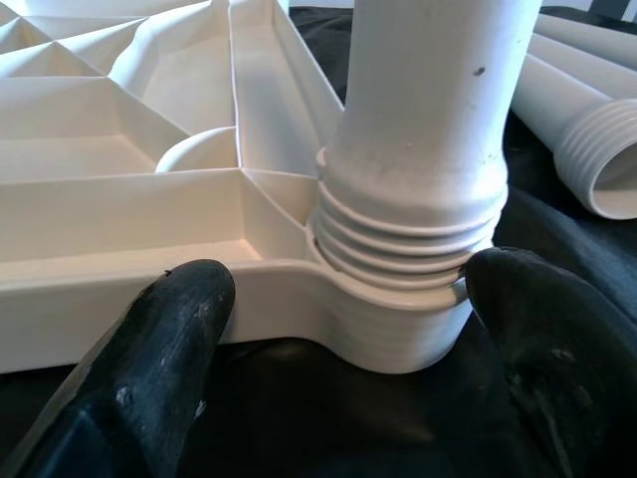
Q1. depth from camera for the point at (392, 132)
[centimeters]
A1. 8.2 cm.

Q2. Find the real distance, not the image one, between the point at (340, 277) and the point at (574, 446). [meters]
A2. 0.054 m.

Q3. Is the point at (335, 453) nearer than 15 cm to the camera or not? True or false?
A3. True.

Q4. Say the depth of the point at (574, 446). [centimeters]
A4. 6.1 cm.

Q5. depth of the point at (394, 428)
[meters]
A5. 0.102 m.

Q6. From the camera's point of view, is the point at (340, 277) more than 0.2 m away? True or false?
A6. False.

